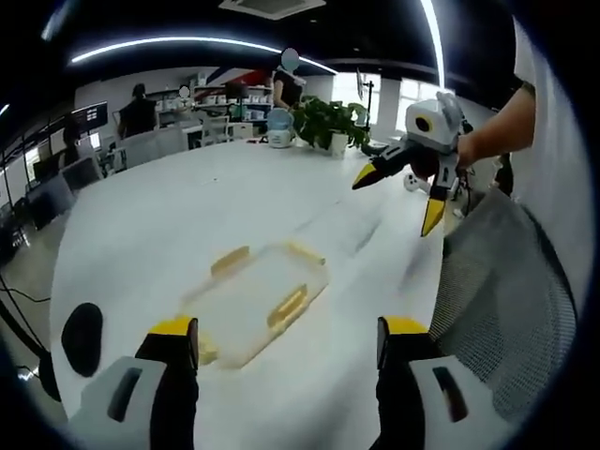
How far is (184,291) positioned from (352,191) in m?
0.46

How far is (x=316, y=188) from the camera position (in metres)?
0.52

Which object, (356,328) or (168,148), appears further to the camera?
(168,148)

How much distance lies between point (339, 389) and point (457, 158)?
12.60 inches

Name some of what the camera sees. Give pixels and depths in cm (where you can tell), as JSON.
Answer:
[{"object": "clear plastic food container", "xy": [255, 300]}, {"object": "leafy green potted plant", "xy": [330, 122], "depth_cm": 76.5}, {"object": "white table", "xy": [187, 202], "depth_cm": 41.7}, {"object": "grey mesh office chair", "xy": [506, 291]}]

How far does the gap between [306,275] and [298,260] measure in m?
0.03

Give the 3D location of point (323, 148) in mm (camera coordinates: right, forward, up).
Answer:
(129, 864, 364)

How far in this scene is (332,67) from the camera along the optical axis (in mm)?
4709

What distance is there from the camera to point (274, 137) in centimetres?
94.6

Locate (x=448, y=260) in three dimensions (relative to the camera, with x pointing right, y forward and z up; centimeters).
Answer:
(31.7, 31.9, -6.8)

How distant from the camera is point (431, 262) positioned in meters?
0.29

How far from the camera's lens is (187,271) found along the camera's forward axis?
24.3 centimetres

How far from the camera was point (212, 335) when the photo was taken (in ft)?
0.56

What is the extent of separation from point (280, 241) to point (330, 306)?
0.451ft

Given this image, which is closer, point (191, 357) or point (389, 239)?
point (191, 357)

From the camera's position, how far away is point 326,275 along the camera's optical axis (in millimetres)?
260

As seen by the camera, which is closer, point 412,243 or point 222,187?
point 412,243

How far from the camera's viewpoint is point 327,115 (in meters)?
0.76
